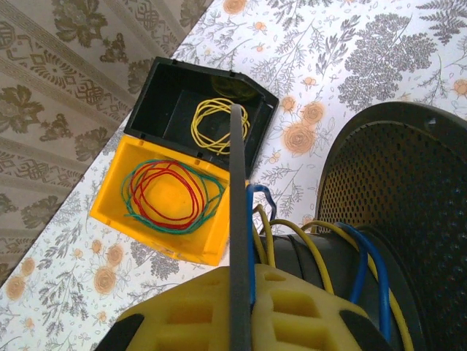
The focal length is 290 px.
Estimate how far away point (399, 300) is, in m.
0.10
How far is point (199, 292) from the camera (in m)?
0.07
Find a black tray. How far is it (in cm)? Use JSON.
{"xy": [177, 85], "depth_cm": 45.4}
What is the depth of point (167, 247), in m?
0.34
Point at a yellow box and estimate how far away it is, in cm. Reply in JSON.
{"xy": [200, 246], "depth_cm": 40.0}
